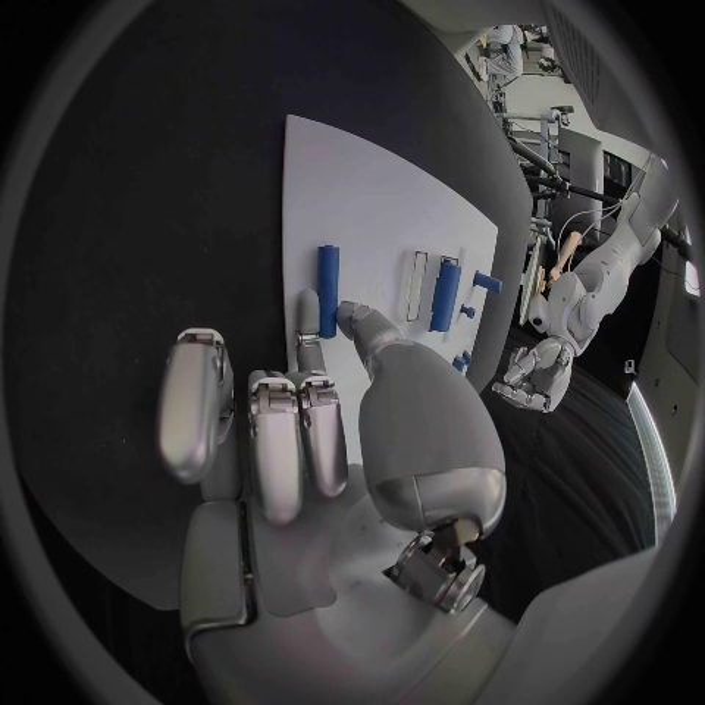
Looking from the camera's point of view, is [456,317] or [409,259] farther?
[456,317]

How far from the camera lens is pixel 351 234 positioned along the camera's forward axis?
0.136 meters

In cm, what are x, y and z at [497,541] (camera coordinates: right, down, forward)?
(54.1, 55.1, 47.0)

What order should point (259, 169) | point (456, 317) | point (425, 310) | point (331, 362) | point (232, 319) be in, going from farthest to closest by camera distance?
point (456, 317) > point (425, 310) > point (331, 362) > point (232, 319) > point (259, 169)

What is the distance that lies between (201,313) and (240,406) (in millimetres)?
61

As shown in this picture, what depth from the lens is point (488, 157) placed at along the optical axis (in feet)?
0.694

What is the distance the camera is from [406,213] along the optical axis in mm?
157

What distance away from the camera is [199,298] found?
9.6 cm

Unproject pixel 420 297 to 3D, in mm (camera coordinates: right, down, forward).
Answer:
(72, -44, 187)

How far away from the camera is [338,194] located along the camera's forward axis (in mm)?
120

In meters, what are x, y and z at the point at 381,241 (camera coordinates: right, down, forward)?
(0.027, -0.074, 0.153)

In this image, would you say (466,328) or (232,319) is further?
(466,328)

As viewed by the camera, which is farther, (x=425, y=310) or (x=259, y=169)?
(x=425, y=310)

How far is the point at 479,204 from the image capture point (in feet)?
0.757

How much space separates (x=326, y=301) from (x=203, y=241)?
83 mm

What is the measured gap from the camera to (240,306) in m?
0.113

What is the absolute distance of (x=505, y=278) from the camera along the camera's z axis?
40.5cm

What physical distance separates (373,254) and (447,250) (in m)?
0.116

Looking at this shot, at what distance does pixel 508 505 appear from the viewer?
0.561 m

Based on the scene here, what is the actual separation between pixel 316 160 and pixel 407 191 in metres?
0.089

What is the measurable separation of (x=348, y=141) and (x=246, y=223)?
84mm

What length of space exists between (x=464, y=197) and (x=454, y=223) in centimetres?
4.8

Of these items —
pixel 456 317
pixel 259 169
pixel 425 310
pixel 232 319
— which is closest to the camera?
pixel 259 169
